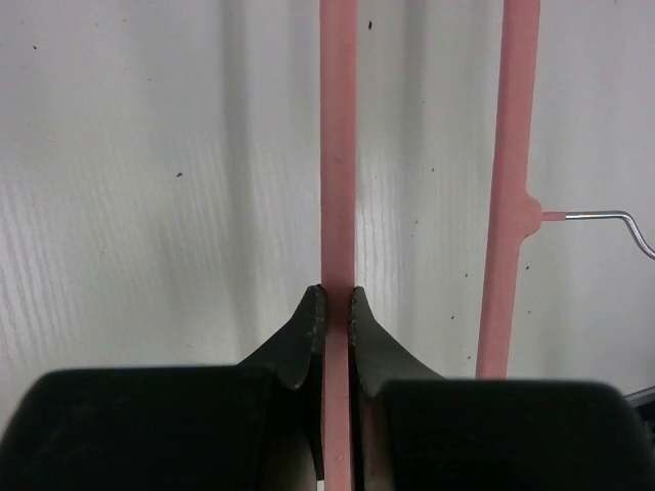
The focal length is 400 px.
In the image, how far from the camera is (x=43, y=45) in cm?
16.2

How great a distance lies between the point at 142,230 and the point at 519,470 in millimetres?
188

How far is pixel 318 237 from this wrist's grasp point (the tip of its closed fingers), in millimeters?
67

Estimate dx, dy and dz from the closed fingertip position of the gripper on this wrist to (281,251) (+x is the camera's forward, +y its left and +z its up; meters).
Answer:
(0.057, 0.027, 0.017)

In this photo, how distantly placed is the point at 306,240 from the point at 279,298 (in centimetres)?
3.3

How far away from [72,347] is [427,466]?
205 millimetres

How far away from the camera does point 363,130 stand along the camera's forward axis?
0.208 meters

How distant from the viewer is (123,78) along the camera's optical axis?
172 millimetres

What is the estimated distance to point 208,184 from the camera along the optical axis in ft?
0.624

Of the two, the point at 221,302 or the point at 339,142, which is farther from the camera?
the point at 221,302

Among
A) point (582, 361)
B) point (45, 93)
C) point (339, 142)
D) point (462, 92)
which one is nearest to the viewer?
point (339, 142)

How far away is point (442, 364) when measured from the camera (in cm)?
24.9

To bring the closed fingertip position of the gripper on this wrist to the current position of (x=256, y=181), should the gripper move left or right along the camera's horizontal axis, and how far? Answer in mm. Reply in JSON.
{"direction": "left", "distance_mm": 39}

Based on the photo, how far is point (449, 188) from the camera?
0.753ft

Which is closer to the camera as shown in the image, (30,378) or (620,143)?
(30,378)

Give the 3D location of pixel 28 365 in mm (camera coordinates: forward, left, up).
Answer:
(180, 139, -55)

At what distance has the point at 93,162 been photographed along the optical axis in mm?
174

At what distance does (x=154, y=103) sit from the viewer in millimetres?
177

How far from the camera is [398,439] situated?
0.099 ft

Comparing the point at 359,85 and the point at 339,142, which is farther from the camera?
the point at 359,85

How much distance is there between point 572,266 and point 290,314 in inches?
7.65

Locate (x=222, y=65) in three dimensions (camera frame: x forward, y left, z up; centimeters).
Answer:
(18.3, 5.1, 8.3)

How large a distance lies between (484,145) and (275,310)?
15.2 cm

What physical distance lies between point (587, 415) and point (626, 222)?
1.016 feet

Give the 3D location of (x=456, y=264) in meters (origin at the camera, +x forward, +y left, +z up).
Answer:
(0.240, -0.075, -0.011)

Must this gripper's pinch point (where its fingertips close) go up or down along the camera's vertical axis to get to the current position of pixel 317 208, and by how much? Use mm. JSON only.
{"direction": "up", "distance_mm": 39}

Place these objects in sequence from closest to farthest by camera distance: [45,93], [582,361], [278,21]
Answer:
[45,93]
[278,21]
[582,361]
